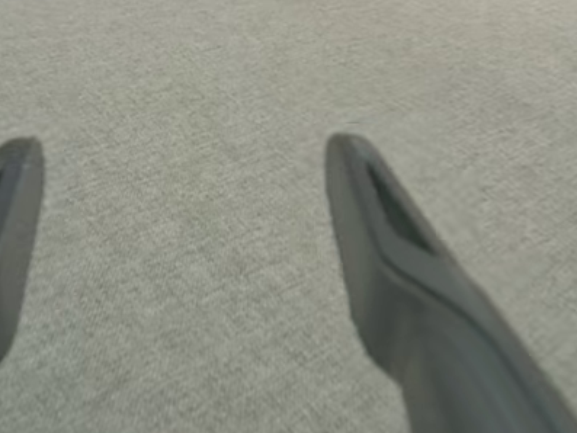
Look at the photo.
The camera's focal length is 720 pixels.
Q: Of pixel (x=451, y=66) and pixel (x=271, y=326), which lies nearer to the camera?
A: Pixel (x=271, y=326).
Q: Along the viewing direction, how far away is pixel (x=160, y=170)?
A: 192mm.
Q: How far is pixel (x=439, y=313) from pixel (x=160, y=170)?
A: 121mm.
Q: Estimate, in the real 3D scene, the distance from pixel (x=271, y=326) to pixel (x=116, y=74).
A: 106mm.
